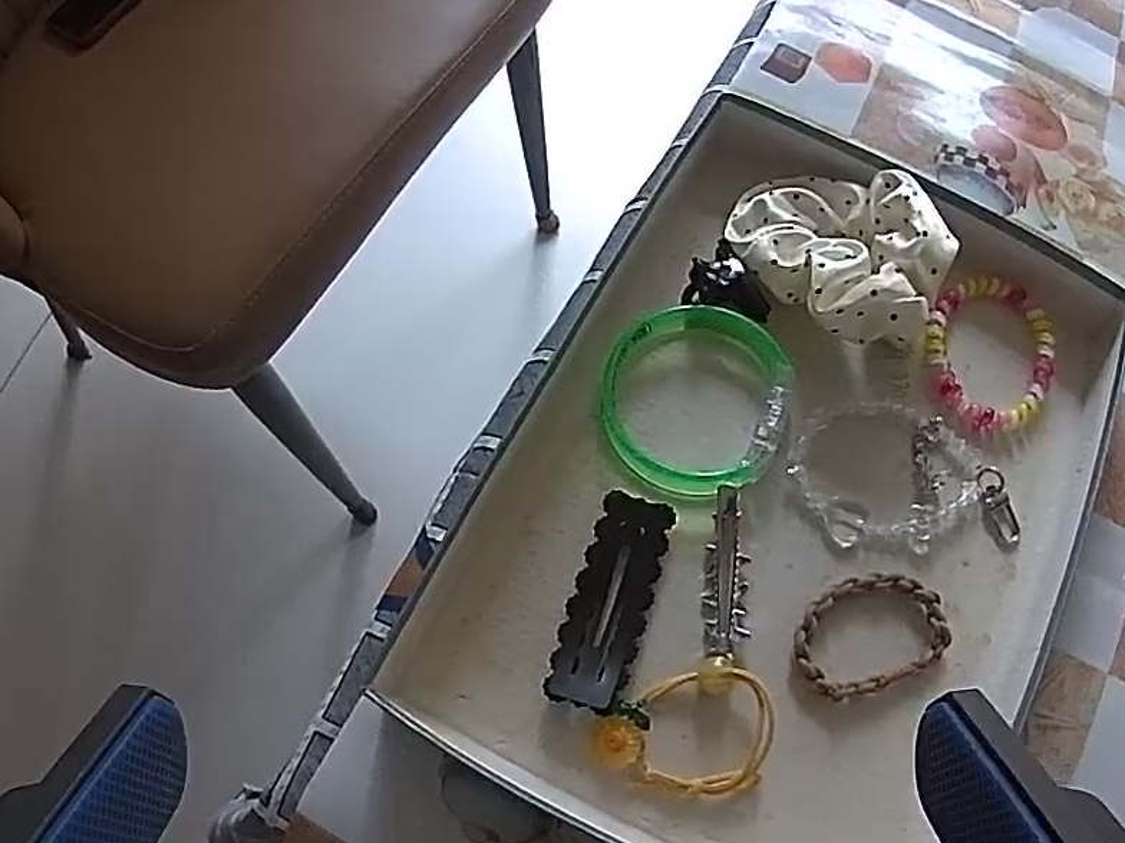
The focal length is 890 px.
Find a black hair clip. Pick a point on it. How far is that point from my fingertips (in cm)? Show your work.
Where the fingertips would meet: pixel (547, 670), depth ≈ 13.1 cm
Black hair clip: pixel (607, 610), depth ≈ 31.9 cm
Ahead = object depth − fingertip depth = 31.9 − 13.1 = 18.8 cm
Right of the fingertips ≈ 2.2 cm
Down from the fingertips ≈ 2.7 cm
Straight-line distance = √(ahead² + right² + down²) = √(18.8² + 2.2² + 2.7²) = 19.1 cm
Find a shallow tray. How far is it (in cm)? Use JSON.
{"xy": [830, 842], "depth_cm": 29.0}
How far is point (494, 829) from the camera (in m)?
0.30
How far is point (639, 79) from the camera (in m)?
1.16
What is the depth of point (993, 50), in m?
0.43
